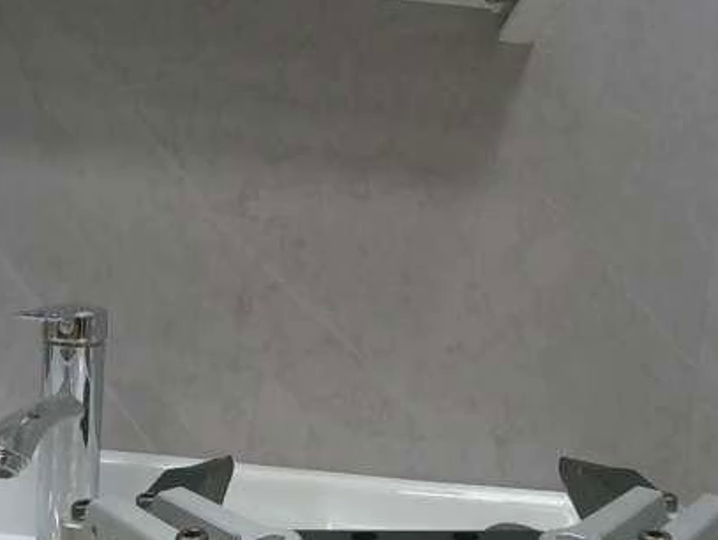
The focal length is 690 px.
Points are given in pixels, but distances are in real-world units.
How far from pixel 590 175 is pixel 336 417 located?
0.950ft

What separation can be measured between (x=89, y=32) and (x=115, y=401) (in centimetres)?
30.0

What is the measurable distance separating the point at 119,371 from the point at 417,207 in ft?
0.92

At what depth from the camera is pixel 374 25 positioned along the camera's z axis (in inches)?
22.42

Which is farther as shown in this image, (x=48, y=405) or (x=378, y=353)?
(x=378, y=353)

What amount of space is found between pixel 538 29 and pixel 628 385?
0.977ft

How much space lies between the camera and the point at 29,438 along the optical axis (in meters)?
0.40

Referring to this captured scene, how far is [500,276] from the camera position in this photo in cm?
56.7

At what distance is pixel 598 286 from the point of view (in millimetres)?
569

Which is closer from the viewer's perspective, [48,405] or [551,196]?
[48,405]

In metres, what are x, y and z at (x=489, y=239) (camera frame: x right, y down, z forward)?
(0.107, -0.025, 0.568)

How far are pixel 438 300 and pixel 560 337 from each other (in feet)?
0.35

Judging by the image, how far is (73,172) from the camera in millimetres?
564

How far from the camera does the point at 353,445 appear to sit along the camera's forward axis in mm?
562

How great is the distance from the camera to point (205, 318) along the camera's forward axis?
56.3 cm

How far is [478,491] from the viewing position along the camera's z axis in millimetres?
554

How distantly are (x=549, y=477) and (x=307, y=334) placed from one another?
0.23m

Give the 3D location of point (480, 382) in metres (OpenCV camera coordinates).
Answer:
(0.101, 0.093, 0.565)

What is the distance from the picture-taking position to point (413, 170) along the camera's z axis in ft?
1.86

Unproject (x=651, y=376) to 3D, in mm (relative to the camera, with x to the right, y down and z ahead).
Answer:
(246, 90, 568)

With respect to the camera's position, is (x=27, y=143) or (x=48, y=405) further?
(x=27, y=143)
